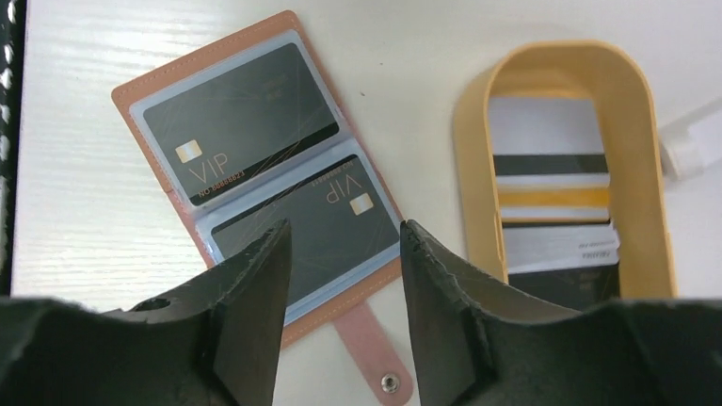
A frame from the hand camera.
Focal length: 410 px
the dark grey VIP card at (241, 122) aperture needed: 5 cm
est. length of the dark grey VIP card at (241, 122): 8 cm
